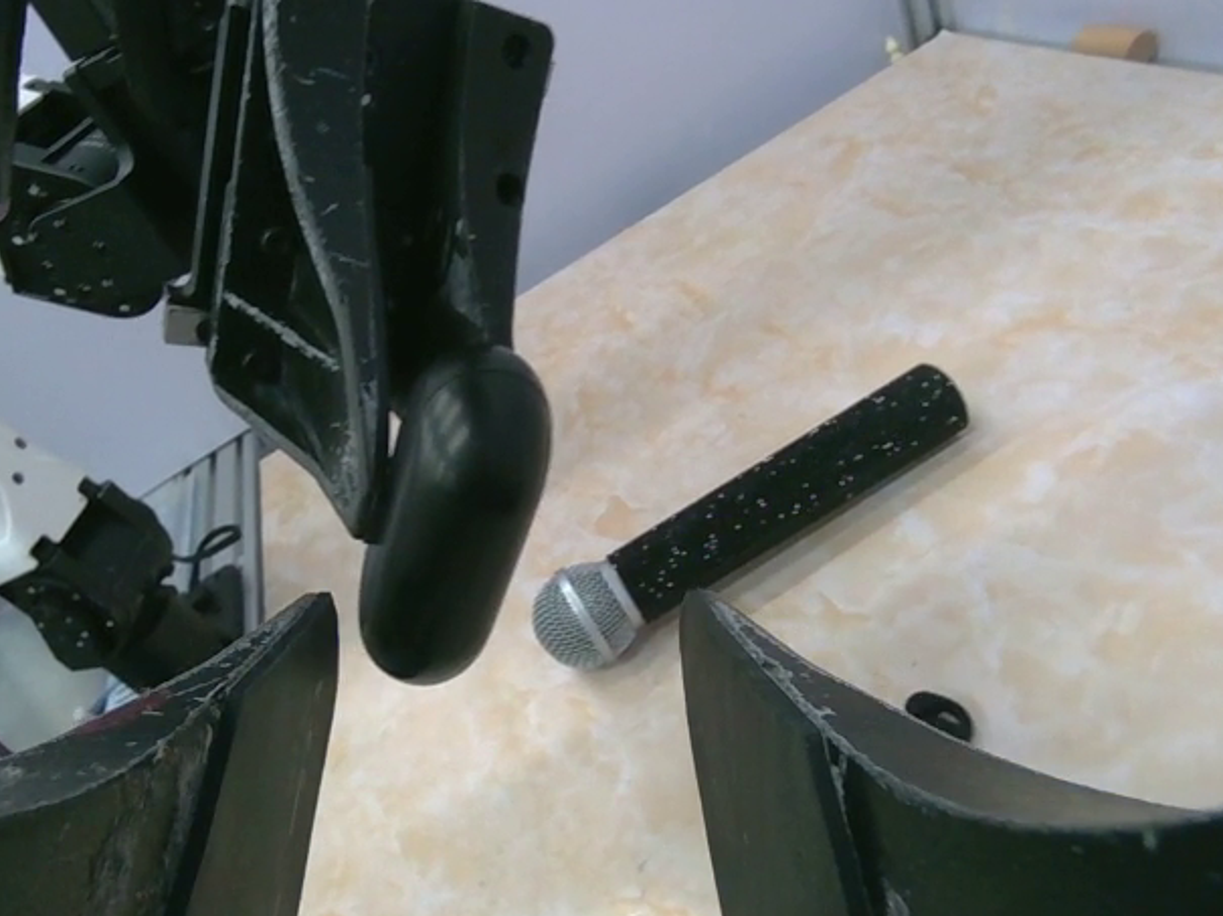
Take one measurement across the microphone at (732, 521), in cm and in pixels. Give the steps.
Physical size ~ 23.1 cm
Edge pixels: (542, 645), (951, 381)
Size in the image = sqrt((951 - 542)**2 + (645 - 381)**2) = 487 px
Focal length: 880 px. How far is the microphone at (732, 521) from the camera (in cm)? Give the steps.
Depth = focal length * physical size / size in the image = 880 * 23.1 / 487 = 41.7 cm
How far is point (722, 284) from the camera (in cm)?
62.9
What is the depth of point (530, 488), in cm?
14.4
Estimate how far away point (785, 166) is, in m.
0.709
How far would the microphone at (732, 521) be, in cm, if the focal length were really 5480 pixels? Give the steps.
Depth = focal length * physical size / size in the image = 5480 * 23.1 / 487 = 259.9 cm
